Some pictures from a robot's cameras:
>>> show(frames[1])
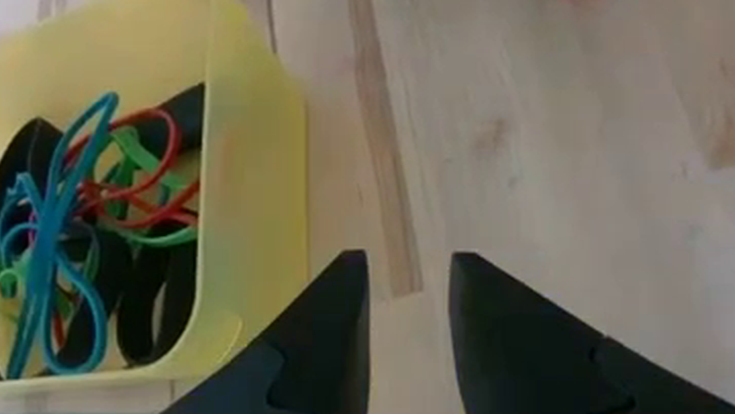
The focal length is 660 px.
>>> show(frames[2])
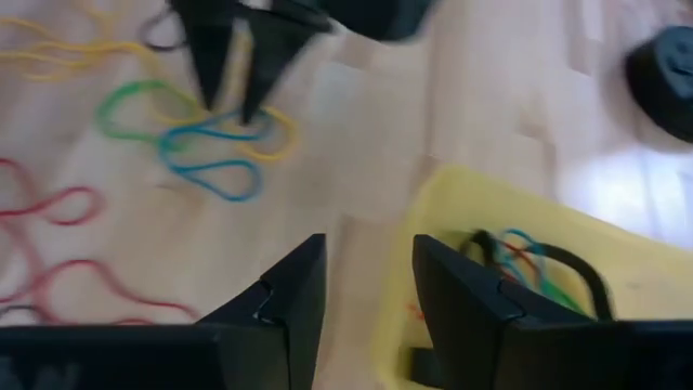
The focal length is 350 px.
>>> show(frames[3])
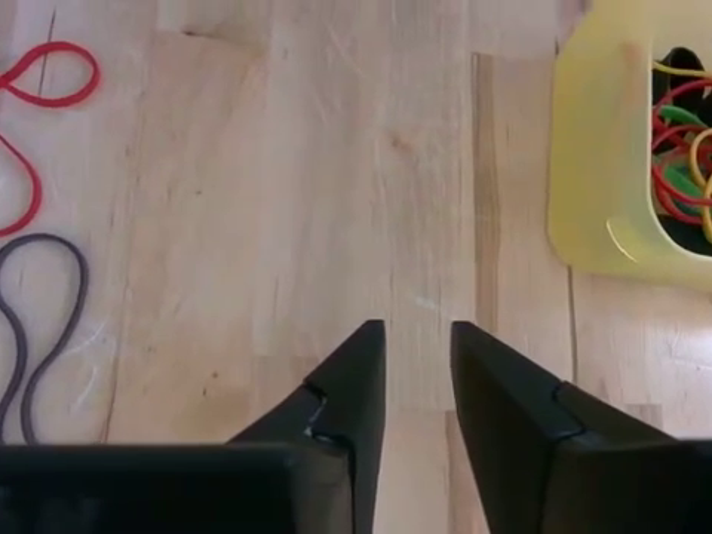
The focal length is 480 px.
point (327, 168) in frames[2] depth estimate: 256 mm
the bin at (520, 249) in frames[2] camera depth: 240 mm
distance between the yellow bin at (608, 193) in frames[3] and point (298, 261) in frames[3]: 113 mm
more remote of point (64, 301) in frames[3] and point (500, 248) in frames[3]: Point (500, 248) in frames[3]
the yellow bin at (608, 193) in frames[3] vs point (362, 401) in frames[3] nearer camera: Point (362, 401) in frames[3]
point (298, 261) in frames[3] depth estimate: 184 mm
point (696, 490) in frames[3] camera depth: 39 mm
